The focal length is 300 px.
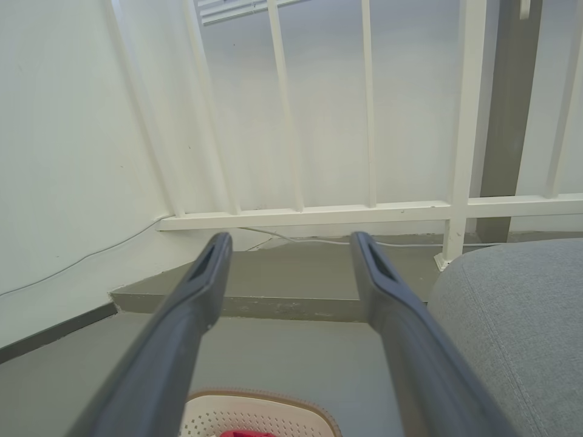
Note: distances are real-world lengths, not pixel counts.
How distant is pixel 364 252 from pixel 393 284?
0.015 metres

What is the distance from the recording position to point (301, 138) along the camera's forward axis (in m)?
0.990

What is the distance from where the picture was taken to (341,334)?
0.741 m

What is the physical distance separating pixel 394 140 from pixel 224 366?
815mm

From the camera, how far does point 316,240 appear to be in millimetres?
1059

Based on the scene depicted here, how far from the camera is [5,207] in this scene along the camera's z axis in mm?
707

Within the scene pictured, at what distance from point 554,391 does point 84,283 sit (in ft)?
3.461

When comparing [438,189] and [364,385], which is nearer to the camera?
[364,385]

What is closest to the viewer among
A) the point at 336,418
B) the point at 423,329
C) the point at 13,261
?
the point at 423,329

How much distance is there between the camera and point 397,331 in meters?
0.073

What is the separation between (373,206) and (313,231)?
0.336m

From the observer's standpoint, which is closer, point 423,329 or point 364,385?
point 423,329

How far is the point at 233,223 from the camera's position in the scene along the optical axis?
881 mm

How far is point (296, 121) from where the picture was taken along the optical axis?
3.185 feet

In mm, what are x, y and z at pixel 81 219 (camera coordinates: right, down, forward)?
(-598, 3, 814)

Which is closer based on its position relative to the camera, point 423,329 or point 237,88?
point 423,329

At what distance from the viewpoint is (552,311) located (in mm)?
299

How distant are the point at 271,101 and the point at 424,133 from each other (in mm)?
490

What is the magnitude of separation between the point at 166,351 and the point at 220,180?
972mm

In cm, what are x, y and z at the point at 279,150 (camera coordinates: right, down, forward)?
(-4.2, -23.6, 102.1)

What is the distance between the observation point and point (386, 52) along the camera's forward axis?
85.0 cm

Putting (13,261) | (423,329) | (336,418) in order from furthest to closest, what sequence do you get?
(13,261), (336,418), (423,329)

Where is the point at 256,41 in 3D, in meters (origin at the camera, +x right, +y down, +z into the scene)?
(-0.105, -0.540, 0.887)
